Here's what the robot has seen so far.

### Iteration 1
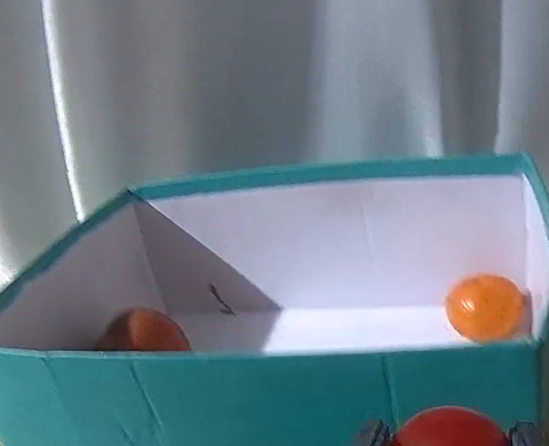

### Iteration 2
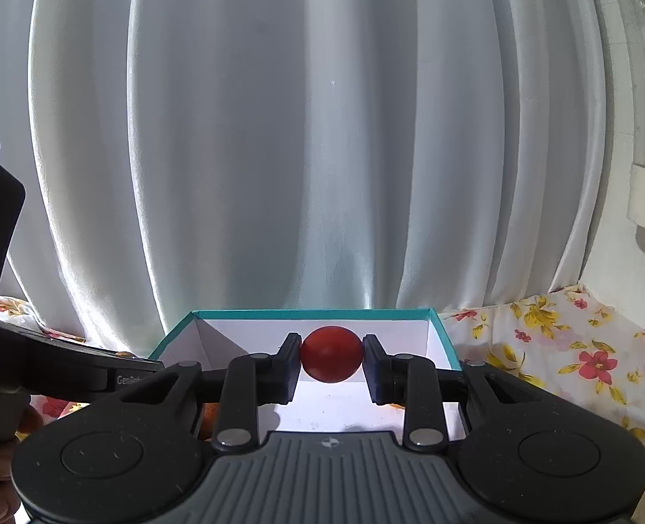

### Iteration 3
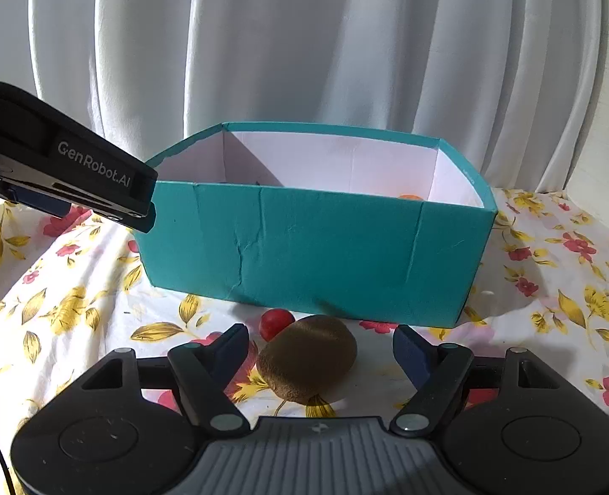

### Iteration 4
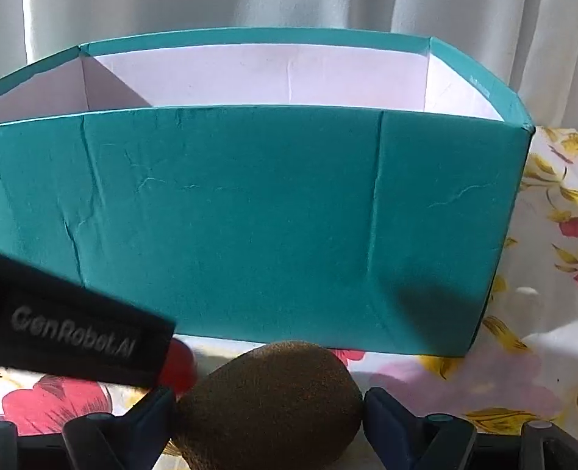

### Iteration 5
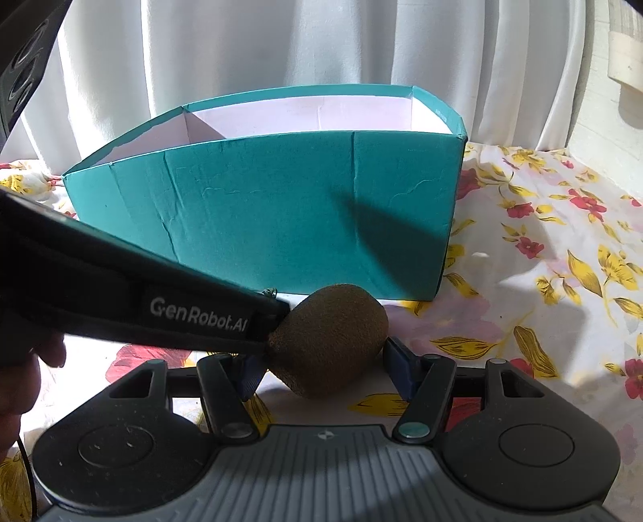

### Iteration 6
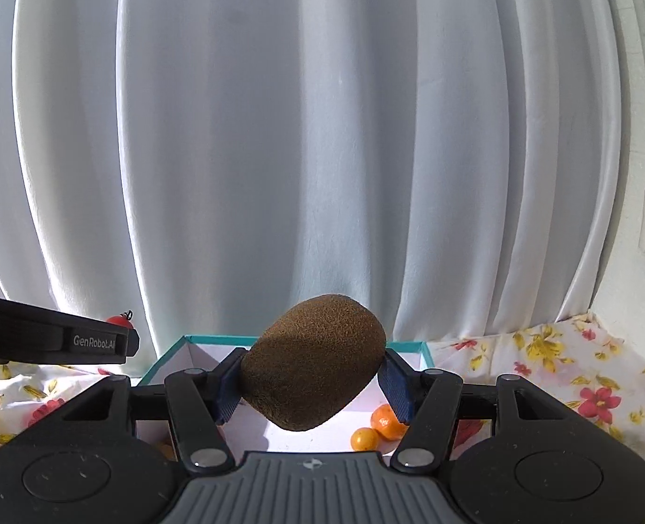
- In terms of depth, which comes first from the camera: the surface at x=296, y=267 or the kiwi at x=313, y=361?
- The kiwi at x=313, y=361
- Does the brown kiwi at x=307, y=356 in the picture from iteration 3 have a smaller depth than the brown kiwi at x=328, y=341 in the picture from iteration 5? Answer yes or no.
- No
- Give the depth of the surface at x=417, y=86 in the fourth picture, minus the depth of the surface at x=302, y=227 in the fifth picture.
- 159 millimetres
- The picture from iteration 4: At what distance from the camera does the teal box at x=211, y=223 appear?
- Around 169 millimetres
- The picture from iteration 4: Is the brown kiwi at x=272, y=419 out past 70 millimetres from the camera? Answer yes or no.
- Yes
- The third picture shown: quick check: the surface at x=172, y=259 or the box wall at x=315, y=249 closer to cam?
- The box wall at x=315, y=249
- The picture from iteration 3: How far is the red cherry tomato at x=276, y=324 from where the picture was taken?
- Around 219 millimetres
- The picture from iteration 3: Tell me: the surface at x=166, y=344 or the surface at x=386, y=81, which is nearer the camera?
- The surface at x=166, y=344
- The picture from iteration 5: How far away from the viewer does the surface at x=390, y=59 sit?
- Around 339 millimetres
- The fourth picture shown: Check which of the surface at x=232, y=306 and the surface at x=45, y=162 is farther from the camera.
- The surface at x=232, y=306
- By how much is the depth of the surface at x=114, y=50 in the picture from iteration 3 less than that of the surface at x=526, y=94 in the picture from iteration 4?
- 126 millimetres
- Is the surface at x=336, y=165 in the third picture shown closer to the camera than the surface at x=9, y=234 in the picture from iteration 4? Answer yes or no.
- No
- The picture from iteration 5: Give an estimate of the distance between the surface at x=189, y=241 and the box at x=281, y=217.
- Around 70 millimetres
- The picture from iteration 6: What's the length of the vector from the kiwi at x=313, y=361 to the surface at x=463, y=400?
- Around 51 millimetres
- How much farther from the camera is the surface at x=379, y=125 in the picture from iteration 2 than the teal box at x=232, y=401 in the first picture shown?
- 117 millimetres
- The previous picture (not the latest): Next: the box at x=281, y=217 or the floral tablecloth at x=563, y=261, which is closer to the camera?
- The box
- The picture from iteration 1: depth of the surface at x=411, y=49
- Around 461 millimetres
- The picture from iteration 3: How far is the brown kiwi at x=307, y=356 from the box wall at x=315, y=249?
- Around 74 millimetres
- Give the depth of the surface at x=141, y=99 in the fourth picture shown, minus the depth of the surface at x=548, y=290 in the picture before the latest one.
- 171 millimetres
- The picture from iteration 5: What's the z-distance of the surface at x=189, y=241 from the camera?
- Around 184 millimetres
